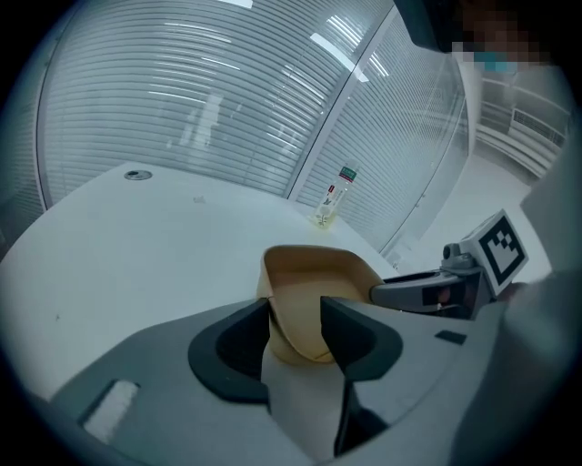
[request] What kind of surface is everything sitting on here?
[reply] Things are resting on a smooth white tabletop.
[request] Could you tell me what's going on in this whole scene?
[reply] A gripper with dark fingers reaches toward an open tan container, while another gripper with a black-and-white square marker comes in from the right. A clear bottle stands further back, near glass panels with closed blinds. Part of the top right corner is pixelated.
[request] what is the distance from camera to the point at (287, 238) minus the distance to the point at (223, 296)
Roughly is fine.
[reply] Approximately 148 mm.
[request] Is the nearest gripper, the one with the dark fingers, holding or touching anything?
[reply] Possibly the tan container's edge
[request] Need to know the nearer one: the point at (225, 272) or the point at (326, 200).
[reply] The point at (225, 272).
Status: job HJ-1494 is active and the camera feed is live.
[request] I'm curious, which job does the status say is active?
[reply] The active job is HJ-1494.
